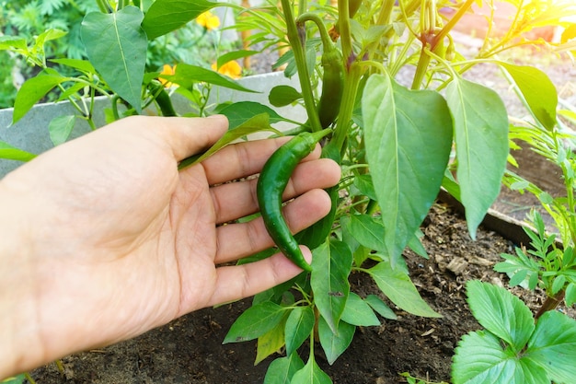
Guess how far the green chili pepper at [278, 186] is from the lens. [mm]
429 millimeters.
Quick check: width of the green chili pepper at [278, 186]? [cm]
1.9 centimeters.
